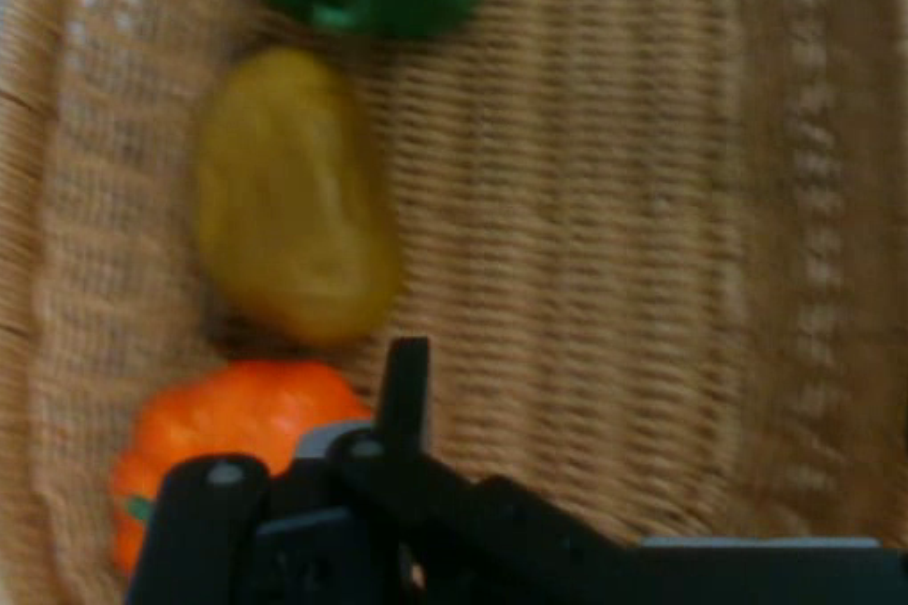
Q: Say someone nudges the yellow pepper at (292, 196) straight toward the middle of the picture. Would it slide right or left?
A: right
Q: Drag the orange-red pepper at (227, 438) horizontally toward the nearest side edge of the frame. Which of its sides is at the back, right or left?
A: right
